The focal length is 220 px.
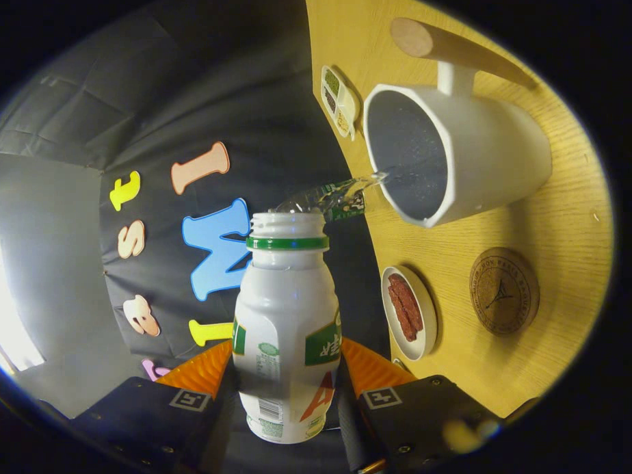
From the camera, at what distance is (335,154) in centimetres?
71.9

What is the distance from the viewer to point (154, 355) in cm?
72.7

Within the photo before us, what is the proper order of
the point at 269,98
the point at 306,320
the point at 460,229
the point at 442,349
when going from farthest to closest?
the point at 269,98, the point at 442,349, the point at 460,229, the point at 306,320

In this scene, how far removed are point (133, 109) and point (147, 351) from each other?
4.379ft

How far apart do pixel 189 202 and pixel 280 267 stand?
81.9cm

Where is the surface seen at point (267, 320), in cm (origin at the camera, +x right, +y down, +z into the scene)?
(-2.0, 4.1, 8.8)

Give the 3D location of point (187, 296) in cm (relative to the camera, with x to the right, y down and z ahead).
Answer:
(-49.3, 26.1, 73.4)

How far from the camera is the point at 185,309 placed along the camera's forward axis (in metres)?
0.731

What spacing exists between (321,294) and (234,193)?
731mm

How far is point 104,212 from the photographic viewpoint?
0.777m

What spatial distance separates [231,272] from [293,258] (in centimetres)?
70.3

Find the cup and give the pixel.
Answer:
(455,154)

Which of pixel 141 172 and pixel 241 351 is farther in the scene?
pixel 141 172

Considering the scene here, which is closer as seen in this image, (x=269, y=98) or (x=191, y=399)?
(x=191, y=399)

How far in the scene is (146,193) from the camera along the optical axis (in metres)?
0.761

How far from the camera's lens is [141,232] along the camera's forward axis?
759mm

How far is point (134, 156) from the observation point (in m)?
0.742

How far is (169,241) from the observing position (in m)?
0.748
